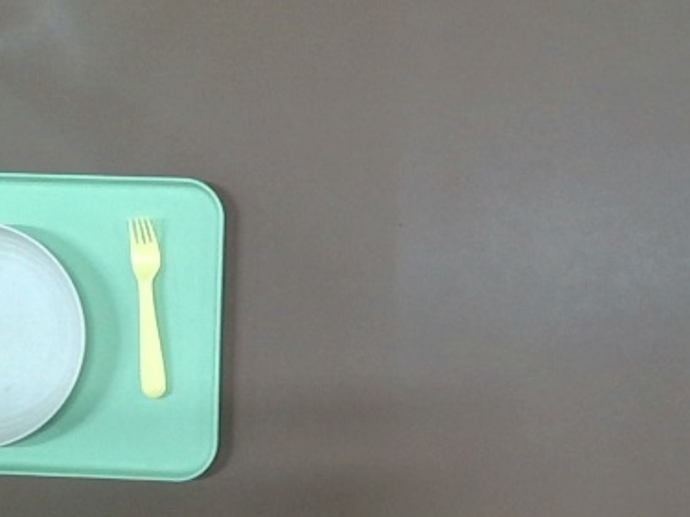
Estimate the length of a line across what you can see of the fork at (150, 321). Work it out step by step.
Actual size ≈ 15.9 cm
Edges: (142, 217), (156, 397)
Size in the image = √((156 - 142)² + (397 - 217)²) = 181 px
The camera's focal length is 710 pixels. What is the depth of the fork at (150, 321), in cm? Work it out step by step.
Depth = focal length × actual size / size in the image = 710 × 15.9 / 181 = 62.4 cm
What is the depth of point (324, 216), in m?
0.63
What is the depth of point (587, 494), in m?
0.63
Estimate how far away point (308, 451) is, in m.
0.63
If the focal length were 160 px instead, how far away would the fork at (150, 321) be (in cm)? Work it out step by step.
Depth = focal length × actual size / size in the image = 160 × 15.9 / 181 = 14.1 cm
